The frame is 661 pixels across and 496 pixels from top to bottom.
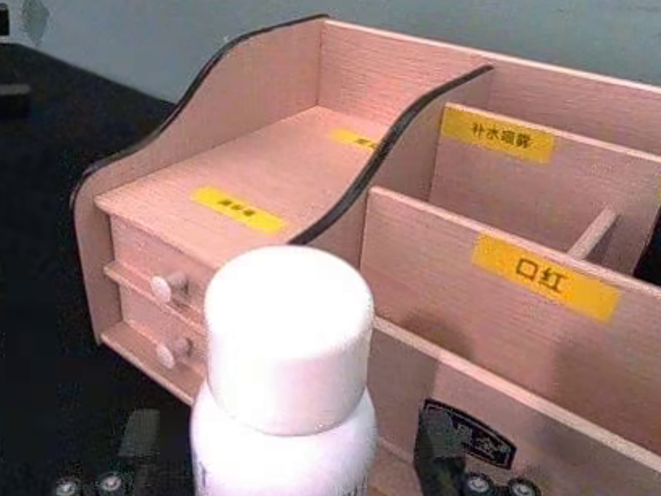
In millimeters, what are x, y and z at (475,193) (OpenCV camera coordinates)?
(67, -26, 304)

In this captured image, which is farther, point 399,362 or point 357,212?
point 357,212

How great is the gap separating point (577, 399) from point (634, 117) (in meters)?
0.135

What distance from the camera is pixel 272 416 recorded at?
12.9cm

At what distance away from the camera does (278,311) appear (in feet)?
0.417

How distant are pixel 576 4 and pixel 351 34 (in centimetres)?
12.8

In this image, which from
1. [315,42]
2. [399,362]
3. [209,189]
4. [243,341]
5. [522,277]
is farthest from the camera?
[315,42]

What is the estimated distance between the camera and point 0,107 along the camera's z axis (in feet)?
1.019

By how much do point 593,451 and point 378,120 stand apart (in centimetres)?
24.2

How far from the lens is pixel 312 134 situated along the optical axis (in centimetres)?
36.3

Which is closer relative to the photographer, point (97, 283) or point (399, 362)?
point (399, 362)

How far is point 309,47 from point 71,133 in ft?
0.941

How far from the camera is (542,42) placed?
0.392 meters

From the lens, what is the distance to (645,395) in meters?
0.230

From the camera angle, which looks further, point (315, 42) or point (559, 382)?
point (315, 42)

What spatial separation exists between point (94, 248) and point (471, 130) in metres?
0.183

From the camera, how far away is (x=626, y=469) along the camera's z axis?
0.179 meters

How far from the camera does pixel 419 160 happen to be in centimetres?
29.5

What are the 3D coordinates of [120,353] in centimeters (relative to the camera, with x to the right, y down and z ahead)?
(-10.6, 5.3, 31.5)

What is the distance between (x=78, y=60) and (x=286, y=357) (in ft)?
2.327

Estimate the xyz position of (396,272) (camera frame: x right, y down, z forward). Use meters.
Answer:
(0.027, 0.010, 0.272)

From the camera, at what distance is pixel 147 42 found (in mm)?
628

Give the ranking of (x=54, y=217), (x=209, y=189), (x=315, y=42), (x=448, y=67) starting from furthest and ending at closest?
(x=54, y=217) > (x=315, y=42) > (x=448, y=67) > (x=209, y=189)
